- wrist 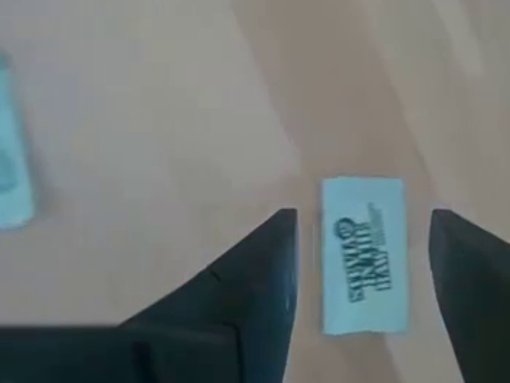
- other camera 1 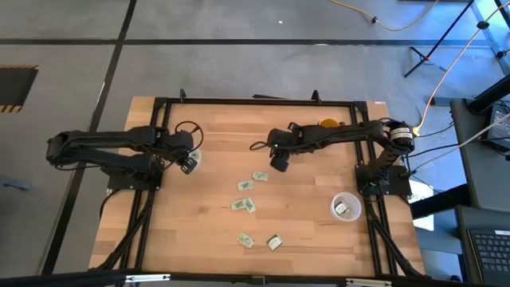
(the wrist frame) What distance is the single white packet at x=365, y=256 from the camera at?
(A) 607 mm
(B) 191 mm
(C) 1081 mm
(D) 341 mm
(B) 191 mm
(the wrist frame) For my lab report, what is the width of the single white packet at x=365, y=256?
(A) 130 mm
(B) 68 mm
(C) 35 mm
(C) 35 mm
